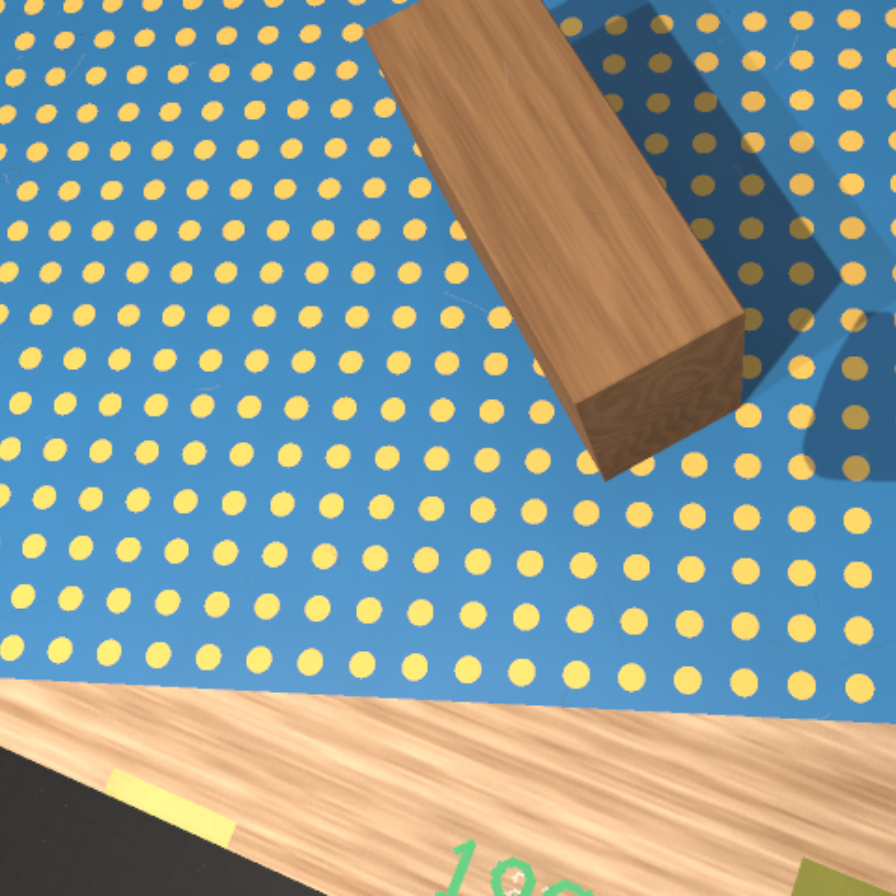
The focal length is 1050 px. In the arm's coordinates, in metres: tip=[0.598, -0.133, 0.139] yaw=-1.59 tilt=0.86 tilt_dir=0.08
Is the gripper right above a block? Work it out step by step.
Block: at (568, 223)
Going straight down, the gripper lands at: (652, 774)
Gap right in the image ~ -0.016 m
Gap up in the image ~ 0.137 m
Image right, in the arm's axes = (cos(yaw), sin(yaw)) = (cos(-1.59), sin(-1.59)) = (-0.019, -1.000)
Image up, in the arm's axes = (-sin(yaw), cos(yaw)) = (1.000, -0.019)
Move = gap right * image right + gap up * image up = -0.016 * (-0.019, -1.000) + 0.137 * (1.000, -0.019) = (0.137, 0.013) m
Goal = tip + move = (0.598, -0.133) + (0.137, 0.013) = (0.735, -0.120) m
Length of the move = sqrt(0.137**2 + 0.013**2) = 0.138 m
Lined up (within 0.02 m)? 0.138 >= 0.02, so no
